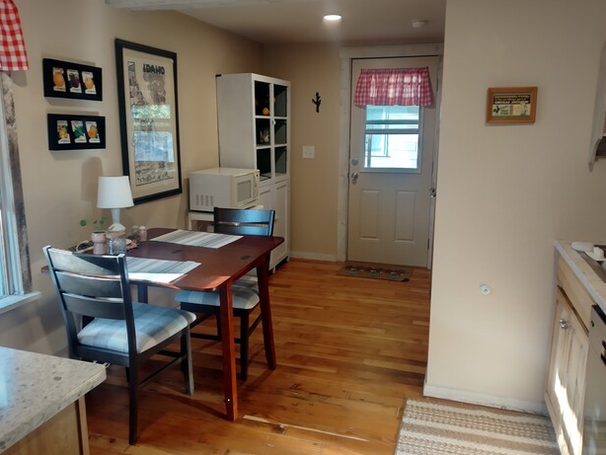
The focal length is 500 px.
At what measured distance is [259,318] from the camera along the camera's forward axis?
2.94 m

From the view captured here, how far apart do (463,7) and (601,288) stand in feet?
4.50

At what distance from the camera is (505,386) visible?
255cm

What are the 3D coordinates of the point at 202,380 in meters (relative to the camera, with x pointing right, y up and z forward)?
(-0.57, -0.87, 2.81)

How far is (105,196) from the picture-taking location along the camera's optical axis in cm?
264

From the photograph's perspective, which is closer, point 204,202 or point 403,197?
point 204,202

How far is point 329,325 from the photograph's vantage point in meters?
3.64

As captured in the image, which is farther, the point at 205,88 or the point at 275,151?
the point at 275,151

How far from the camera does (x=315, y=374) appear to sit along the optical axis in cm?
290

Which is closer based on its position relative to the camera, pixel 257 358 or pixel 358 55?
pixel 257 358

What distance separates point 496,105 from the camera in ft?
7.55

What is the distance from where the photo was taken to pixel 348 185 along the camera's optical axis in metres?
5.23

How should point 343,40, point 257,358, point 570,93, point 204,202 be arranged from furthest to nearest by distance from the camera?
point 343,40
point 204,202
point 257,358
point 570,93

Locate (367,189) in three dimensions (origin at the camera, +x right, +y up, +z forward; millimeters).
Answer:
(674, 401, 5190)

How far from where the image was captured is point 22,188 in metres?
2.37

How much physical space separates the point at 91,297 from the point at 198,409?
2.69 ft

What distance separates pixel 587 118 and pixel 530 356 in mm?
1164

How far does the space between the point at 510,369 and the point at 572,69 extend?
57.5 inches

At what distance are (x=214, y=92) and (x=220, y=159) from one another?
1.89ft

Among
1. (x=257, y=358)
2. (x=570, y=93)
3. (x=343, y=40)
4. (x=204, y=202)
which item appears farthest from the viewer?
(x=343, y=40)

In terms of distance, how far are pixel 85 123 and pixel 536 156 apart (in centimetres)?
233

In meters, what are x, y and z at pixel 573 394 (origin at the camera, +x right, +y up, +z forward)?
(1.02, -0.63, 1.89)

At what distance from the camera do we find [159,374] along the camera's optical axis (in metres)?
2.38
